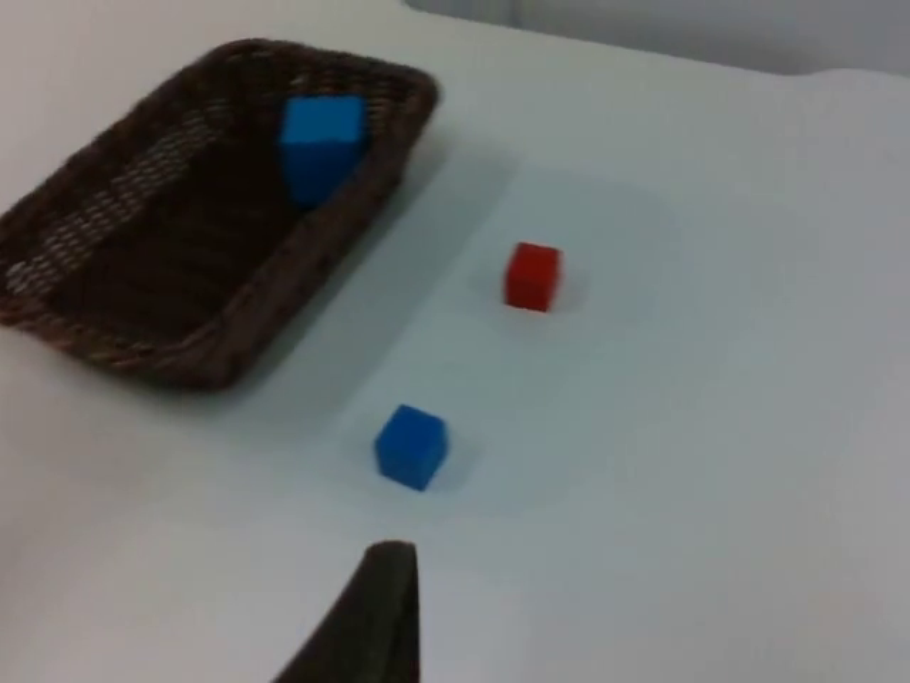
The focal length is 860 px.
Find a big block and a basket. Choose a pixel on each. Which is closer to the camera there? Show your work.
Big block: at (323, 141), depth ~ 57.3 cm
Basket: at (157, 356), depth ~ 45.2 cm
Depths: 45.2 < 57.3
Closer: basket
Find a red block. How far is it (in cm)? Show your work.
Pixel: (533, 273)
Opposite edges: (526, 310), (538, 246)
Span in the image = sqrt((538 - 526)**2 + (310 - 246)**2) = 65 px
Physical span ~ 4.2 cm
Depth = focal length * physical span / span in the image = 860 * 4.2 / 65 = 55.6 cm
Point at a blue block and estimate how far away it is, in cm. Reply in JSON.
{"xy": [411, 447], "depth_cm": 45.8}
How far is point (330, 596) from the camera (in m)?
0.434
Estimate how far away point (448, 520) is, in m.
0.460
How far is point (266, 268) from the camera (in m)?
0.485
